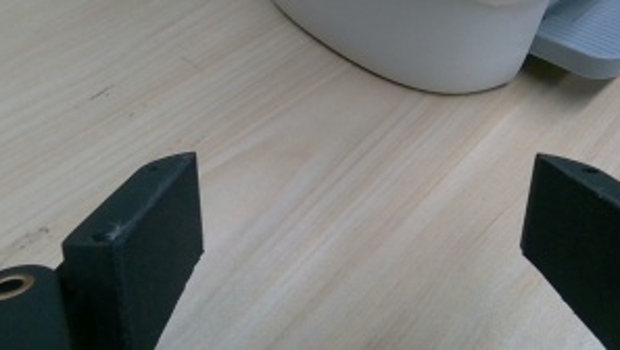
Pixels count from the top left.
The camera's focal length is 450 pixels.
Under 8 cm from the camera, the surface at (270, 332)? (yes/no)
No

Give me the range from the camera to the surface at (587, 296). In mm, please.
82 mm

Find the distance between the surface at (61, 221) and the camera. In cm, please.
18.3 cm

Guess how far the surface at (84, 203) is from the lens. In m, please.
0.188 m

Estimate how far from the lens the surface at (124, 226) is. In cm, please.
7.0 cm

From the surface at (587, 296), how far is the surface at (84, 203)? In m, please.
0.178 m

